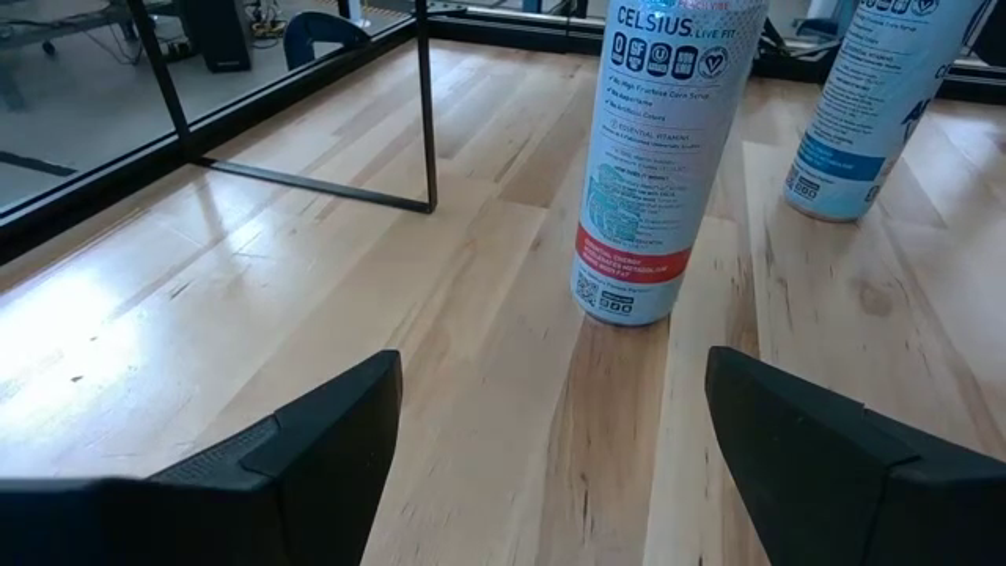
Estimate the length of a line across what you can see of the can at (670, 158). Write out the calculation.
Real span ≈ 5.4 cm
Opposite edges: (589, 143), (717, 167)
Apparent span = sqrt((717 - 589)^2 + (167 - 143)^2) = 130 px
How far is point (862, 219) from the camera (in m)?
0.35
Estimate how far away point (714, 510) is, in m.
0.19
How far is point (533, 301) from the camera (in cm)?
27.7
